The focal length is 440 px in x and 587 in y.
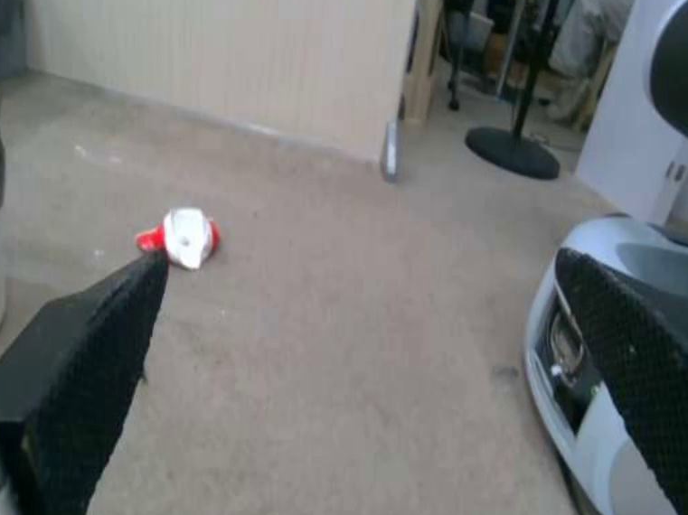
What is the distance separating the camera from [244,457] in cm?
55.2

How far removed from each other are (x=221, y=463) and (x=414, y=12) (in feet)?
3.99

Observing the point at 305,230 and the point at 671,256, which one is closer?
the point at 671,256

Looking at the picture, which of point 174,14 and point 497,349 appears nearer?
point 497,349

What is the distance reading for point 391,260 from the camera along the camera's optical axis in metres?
1.03

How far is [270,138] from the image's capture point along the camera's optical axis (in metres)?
1.48

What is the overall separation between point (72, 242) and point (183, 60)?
81.7 cm

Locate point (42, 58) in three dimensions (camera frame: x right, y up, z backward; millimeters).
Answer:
(-1059, 524, -1479)

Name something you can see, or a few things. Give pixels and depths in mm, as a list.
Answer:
- crumpled red-and-white cup [182,238]: 837 mm

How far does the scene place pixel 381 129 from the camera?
1544 millimetres

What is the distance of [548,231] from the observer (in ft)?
4.62

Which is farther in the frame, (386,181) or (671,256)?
(386,181)

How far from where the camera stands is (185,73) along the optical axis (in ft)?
4.89

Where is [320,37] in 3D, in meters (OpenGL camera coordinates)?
(-0.080, 0.538, -1.432)

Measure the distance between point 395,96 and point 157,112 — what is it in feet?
2.61

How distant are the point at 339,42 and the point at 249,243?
72.9 centimetres

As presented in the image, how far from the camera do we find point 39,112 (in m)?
1.22

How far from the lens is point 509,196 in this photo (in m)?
1.59
